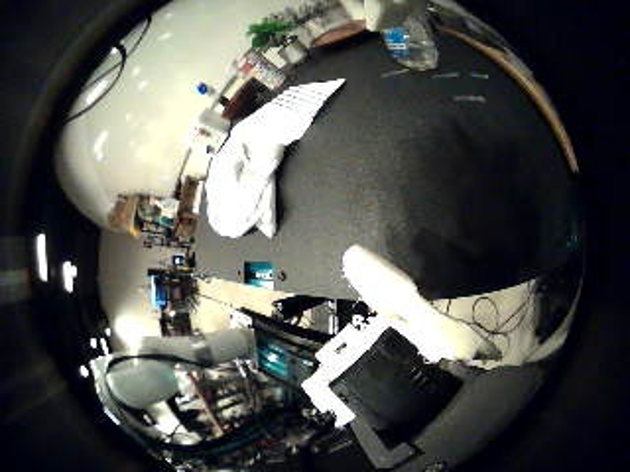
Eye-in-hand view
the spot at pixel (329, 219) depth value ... 175 millimeters.
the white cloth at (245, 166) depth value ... 249 millimeters.
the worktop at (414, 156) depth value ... 125 millimeters.
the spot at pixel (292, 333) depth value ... 292 millimeters.
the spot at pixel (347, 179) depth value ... 169 millimeters.
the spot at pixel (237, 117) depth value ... 419 millimeters.
